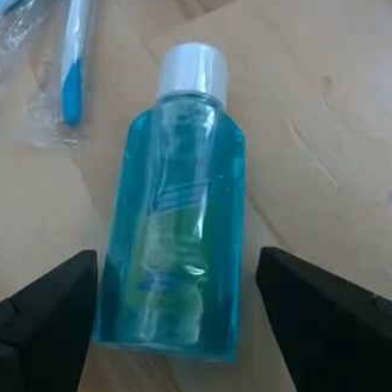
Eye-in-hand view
Input: How wide is the blue mouthwash bottle at pixel <170, 235>, for grasping purposes?
a. 3.6 cm b. 1.0 cm c. 1.5 cm d. 2.4 cm
Output: a
